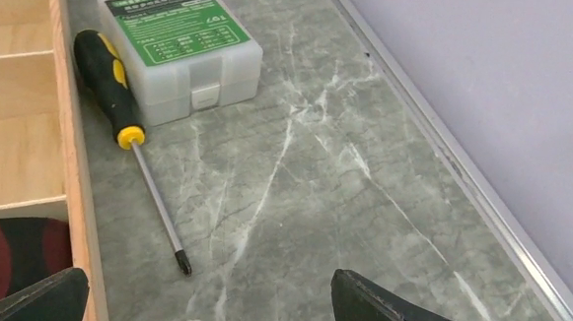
side offset from the fingertips to the screwdriver - 3.1 inches to the left
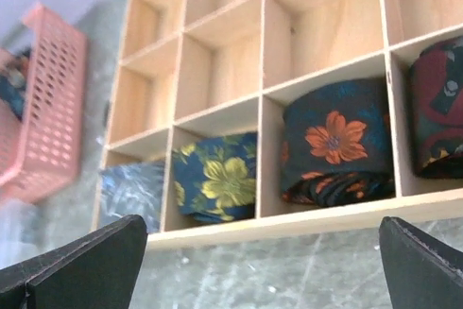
side offset from the fingertips to the wooden tray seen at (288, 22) - 0.6 inches to the right
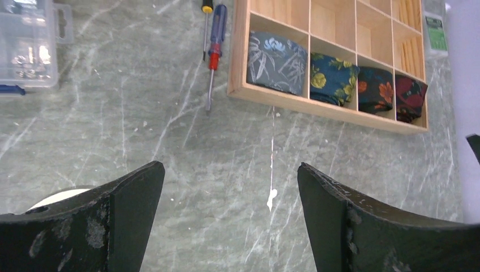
side offset from the fingertips to the screwdriver seen at (219, 25) - 1.0 inches to the left
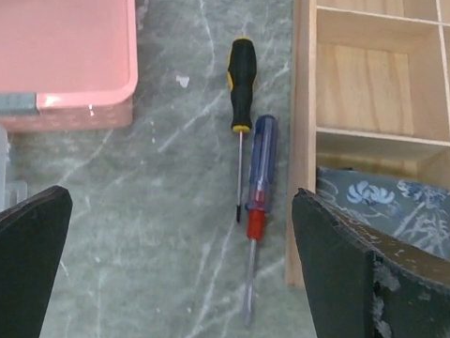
side offset from the fingertips to the wooden tray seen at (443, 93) - 8.0 inches to the right
